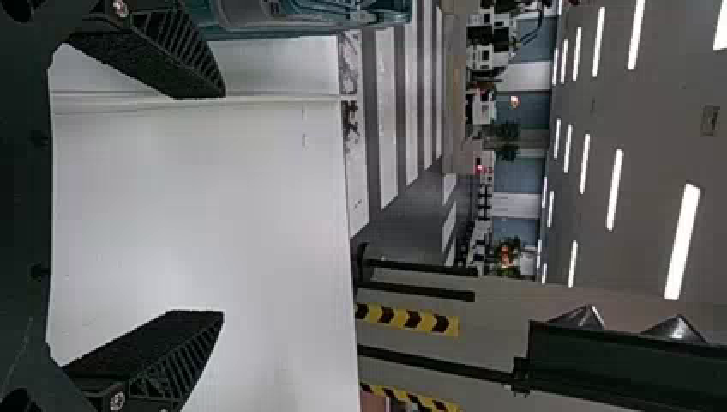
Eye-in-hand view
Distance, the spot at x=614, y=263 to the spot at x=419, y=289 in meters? 4.48
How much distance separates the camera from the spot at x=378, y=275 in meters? 3.27
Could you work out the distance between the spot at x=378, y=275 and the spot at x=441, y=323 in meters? 0.92
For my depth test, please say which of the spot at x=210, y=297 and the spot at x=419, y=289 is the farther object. spot at x=419, y=289
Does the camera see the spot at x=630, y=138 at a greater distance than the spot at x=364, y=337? Yes
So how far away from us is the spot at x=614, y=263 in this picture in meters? 5.43
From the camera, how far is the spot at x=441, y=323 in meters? 2.45
